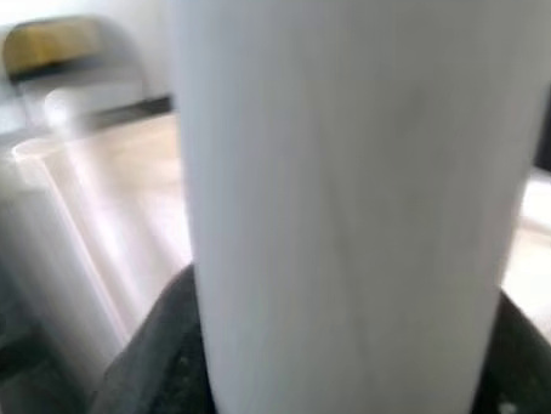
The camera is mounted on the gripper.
The range from the camera to the spot at (449, 216) is 0.054 m.
The spot at (322, 359) and the spot at (478, 4) are 0.040 m apart.
The z-distance from the camera to the spot at (322, 359) is 0.052 m.
